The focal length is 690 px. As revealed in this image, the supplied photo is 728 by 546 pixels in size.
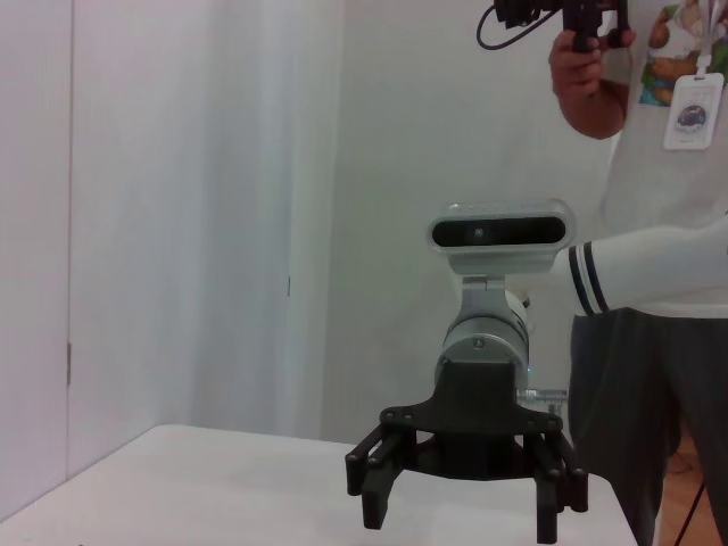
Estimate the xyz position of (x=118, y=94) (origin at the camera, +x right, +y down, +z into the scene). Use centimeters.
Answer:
(-25.5, -19.5, 75.0)

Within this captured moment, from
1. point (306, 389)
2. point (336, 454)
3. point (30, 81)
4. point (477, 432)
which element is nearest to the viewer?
point (477, 432)

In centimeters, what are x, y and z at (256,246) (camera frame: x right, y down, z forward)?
(-17.8, -5.3, 122.4)

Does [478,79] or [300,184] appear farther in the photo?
[478,79]

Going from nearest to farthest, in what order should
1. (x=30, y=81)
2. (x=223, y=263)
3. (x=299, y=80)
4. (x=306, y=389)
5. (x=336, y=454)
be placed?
(x=30, y=81)
(x=336, y=454)
(x=223, y=263)
(x=299, y=80)
(x=306, y=389)

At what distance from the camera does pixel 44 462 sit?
69.7cm

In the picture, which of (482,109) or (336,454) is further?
(482,109)

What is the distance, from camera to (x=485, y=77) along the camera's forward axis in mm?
1699

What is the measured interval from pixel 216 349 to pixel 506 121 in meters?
0.98

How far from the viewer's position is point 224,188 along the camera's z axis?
1.06m

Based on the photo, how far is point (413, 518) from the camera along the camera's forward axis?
71.1cm

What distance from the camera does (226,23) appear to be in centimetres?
100.6

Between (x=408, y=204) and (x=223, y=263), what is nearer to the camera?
(x=223, y=263)

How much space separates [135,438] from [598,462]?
655 millimetres

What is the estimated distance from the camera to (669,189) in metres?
0.91

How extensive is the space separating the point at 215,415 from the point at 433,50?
3.467 feet

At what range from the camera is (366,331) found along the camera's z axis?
5.862 feet

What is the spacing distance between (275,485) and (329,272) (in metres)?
1.03

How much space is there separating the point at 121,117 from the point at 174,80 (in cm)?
13.3

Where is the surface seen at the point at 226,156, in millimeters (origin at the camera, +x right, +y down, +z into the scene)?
(-197, -182, 1050)

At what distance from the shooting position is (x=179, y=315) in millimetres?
951

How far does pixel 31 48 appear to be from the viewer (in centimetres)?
61.1

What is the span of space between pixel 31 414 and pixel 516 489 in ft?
1.70
